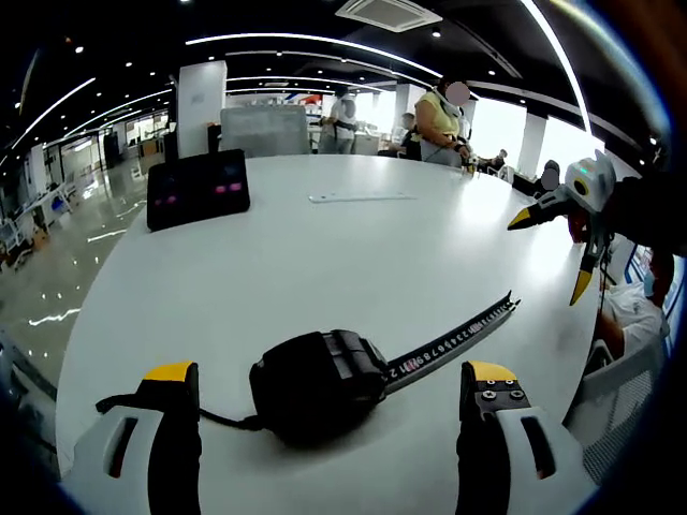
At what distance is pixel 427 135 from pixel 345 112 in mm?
1556

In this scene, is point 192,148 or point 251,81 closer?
point 192,148

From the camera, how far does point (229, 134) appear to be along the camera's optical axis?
896 mm

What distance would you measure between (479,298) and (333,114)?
113.03 inches

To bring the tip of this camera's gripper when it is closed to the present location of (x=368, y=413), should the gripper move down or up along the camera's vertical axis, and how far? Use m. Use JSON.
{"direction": "down", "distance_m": 0.072}

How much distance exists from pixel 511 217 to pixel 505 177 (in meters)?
3.493

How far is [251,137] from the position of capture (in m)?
0.958

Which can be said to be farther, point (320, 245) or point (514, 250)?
point (514, 250)

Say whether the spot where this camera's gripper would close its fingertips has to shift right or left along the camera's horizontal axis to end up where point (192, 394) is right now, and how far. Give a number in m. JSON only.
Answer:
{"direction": "left", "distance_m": 0.069}

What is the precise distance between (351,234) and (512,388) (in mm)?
357

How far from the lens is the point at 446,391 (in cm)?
17.9

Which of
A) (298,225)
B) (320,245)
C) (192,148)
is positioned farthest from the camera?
(192,148)

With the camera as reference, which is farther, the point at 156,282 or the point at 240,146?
the point at 240,146

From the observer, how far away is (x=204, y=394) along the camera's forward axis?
0.151 metres

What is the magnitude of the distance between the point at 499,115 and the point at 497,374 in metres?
5.975

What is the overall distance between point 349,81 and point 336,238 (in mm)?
6914

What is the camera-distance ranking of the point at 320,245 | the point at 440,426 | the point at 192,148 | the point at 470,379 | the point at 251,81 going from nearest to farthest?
1. the point at 470,379
2. the point at 440,426
3. the point at 320,245
4. the point at 192,148
5. the point at 251,81

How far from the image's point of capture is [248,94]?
4.685 metres

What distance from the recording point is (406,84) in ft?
14.788

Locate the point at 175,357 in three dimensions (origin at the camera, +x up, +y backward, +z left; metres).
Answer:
(-0.098, -0.173, 0.166)

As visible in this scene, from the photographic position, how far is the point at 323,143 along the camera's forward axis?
8.569 ft

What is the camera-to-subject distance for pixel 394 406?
0.169m

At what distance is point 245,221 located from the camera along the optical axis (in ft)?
1.344

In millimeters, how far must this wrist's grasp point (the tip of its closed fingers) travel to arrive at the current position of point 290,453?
96

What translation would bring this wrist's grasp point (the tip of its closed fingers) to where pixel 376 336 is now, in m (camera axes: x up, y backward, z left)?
(-0.021, -0.116, -0.037)

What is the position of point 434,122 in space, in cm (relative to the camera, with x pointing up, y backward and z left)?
(92.8, -121.0, -64.2)

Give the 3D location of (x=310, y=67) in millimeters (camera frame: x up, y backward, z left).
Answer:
(5102, -4284, 707)
